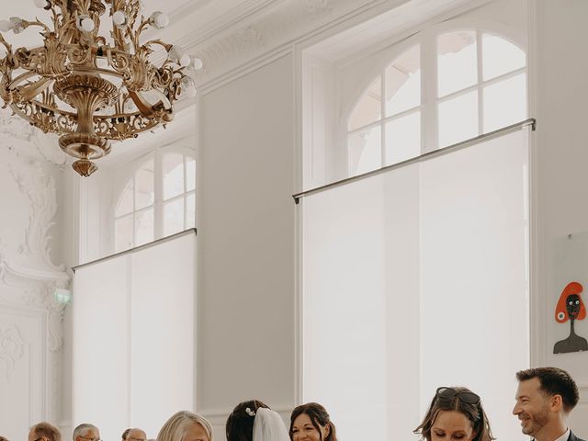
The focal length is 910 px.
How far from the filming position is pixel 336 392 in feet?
25.2

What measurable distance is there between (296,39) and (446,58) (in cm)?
160

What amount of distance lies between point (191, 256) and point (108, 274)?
1711mm

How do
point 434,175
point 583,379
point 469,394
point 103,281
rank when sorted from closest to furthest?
1. point 469,394
2. point 583,379
3. point 434,175
4. point 103,281

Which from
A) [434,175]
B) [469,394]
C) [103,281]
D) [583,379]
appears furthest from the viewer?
[103,281]

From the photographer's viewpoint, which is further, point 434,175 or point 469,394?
point 434,175

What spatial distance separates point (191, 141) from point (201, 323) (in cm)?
237

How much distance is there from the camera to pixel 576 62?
6238mm

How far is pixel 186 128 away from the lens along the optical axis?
1061 cm

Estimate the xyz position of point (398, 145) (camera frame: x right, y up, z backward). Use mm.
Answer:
(911, 654, -7984)

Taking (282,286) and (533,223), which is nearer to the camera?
(533,223)

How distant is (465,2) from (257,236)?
9.47 ft

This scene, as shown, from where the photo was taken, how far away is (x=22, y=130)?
37.4 feet

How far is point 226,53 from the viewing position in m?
9.32

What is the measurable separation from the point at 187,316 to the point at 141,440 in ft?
5.02

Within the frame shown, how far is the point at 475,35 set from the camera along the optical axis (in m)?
7.45

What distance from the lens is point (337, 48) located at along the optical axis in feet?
27.8

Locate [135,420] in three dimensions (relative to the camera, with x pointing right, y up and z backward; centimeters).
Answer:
(-177, -224, -1023)

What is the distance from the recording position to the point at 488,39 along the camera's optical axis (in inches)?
289

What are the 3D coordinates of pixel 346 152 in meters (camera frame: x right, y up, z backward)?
(0.49, 0.64, -8.55)

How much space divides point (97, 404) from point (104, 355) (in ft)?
1.95

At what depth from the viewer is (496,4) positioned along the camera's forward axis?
729 centimetres
